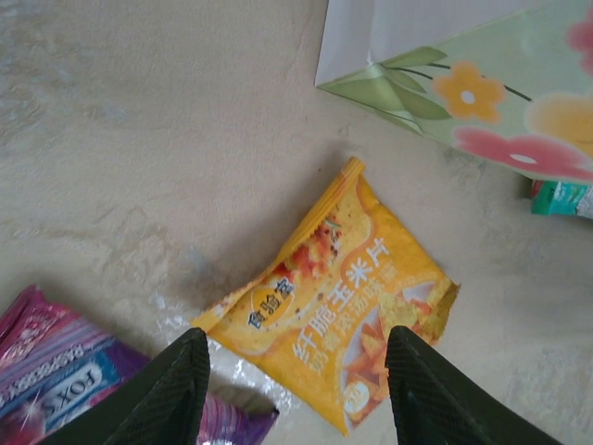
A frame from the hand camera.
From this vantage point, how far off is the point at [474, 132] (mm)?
170 mm
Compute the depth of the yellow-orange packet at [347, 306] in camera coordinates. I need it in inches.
9.0 in
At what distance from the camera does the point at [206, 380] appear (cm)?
9.3 cm
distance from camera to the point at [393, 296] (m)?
0.237 m
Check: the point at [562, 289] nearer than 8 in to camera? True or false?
False
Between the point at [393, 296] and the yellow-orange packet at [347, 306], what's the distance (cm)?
3.3 cm
